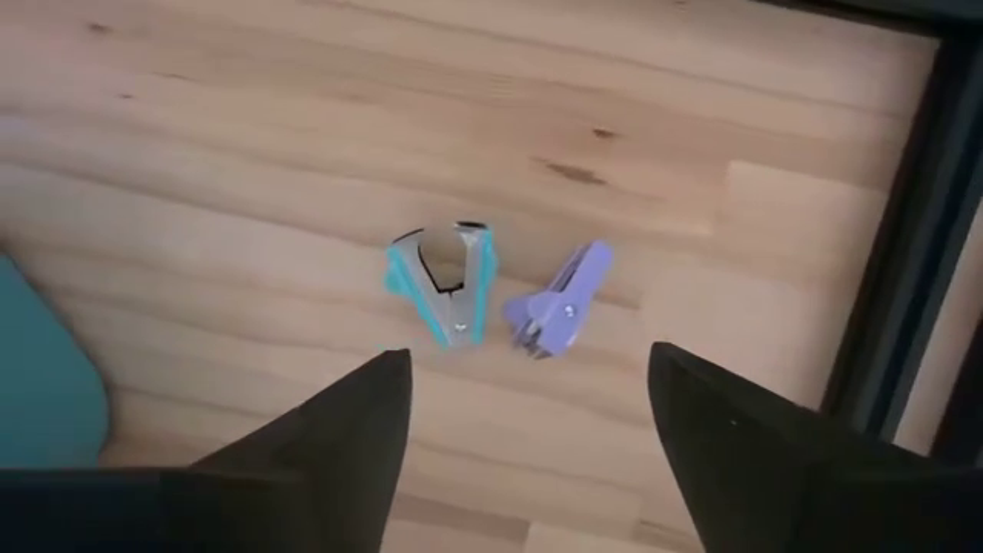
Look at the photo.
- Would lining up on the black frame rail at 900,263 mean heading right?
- Yes.
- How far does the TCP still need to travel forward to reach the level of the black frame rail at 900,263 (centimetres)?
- Still 9.8cm.
